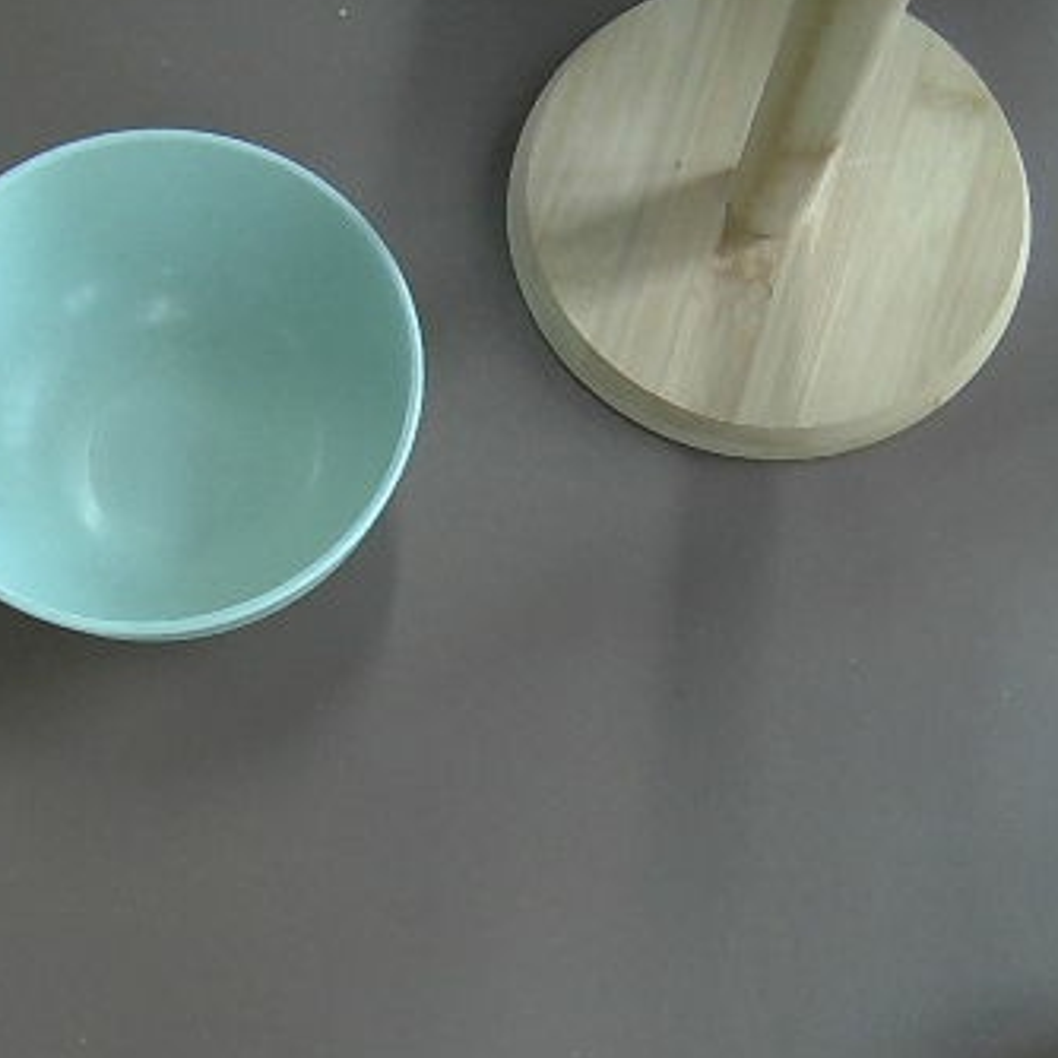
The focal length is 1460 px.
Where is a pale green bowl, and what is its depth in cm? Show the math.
Position in the image: (150, 353)
Edge pixels: (88, 628), (211, 136)
Apparent size = √((211 - 88)² + (628 - 136)²) = 507 px
Real size ≈ 13.0 cm
Distance from the camera = focal length × real size / apparent size = 1460 × 13.0 / 507 = 37.4 cm
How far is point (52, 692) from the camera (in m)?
0.40
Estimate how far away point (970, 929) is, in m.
0.39
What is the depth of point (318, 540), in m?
0.37
